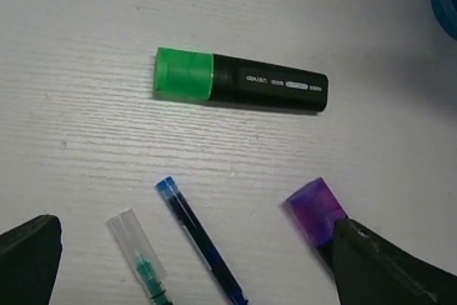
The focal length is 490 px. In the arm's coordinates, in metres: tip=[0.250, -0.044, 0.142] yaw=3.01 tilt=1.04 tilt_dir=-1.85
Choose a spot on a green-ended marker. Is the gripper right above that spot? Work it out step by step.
Green-ended marker: pixel (125, 226)
Going straight down, the gripper lands at: (149, 232)
Gap right in the picture ~ -0.014 m
Gap up in the picture ~ 0.003 m
Picture right, in the arm's axes = (cos(yaw), sin(yaw)) = (cos(3.01), sin(3.01)) = (-0.991, 0.131)
Picture up, in the arm's axes = (-sin(yaw), cos(yaw)) = (-0.131, -0.991)
Move = gap right * picture right + gap up * picture up = -0.014 * (-0.991, 0.131) + 0.003 * (-0.131, -0.991) = (0.013, -0.005) m
New position = tip + move = (0.250, -0.044) + (0.013, -0.005) = (0.263, -0.049) m
Distance to move = sqrt(0.013**2 + (-0.005)**2) = 0.014 m
Lined up (within 0.02 m)? 0.014 < 0.02, so yes
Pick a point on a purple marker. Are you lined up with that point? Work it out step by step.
Purple marker: pixel (314, 205)
Going straight down, the gripper lands at: (149, 232)
Gap right in the picture ~ 0.094 m
Gap up in the picture ~ 0.015 m
Picture right, in the arm's axes = (cos(yaw), sin(yaw)) = (cos(3.01), sin(3.01)) = (-0.991, 0.131)
Picture up, in the arm's axes = (-sin(yaw), cos(yaw)) = (-0.131, -0.991)
Move = gap right * picture right + gap up * picture up = 0.094 * (-0.991, 0.131) + 0.015 * (-0.131, -0.991) = (-0.095, -0.003) m
New position = tip + move = (0.250, -0.044) + (-0.095, -0.003) = (0.155, -0.047) m
Distance to move = sqrt((-0.095)**2 + (-0.003)**2) = 0.095 m
Lined up (within 0.02 m)? 0.095 >= 0.02, so no
